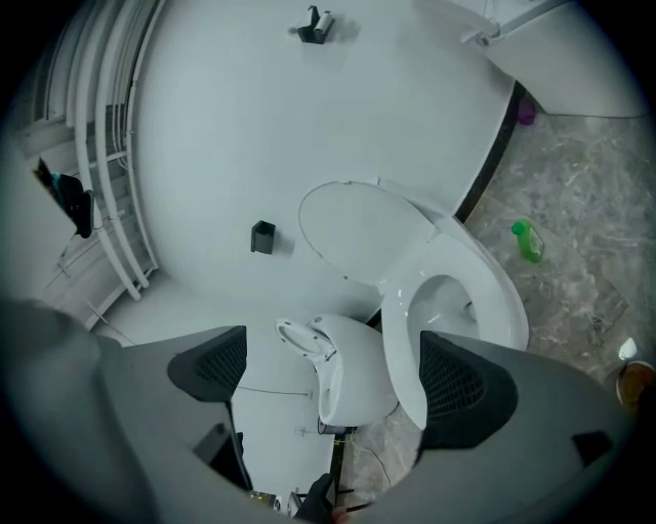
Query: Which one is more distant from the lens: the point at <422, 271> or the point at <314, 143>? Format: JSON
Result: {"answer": "point at <314, 143>"}
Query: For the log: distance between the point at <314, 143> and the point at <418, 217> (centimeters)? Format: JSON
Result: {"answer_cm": 55.6}
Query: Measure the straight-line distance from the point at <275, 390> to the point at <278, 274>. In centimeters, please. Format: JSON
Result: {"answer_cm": 102.2}
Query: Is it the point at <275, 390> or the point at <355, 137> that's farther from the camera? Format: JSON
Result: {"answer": "point at <275, 390>"}
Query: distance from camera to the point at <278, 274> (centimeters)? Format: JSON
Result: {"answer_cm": 110.6}
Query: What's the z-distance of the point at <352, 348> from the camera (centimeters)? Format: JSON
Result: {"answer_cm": 75.9}
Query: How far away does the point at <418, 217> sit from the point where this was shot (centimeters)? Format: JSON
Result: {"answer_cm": 39.8}
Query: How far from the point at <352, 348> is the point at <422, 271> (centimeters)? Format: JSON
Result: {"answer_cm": 59.5}
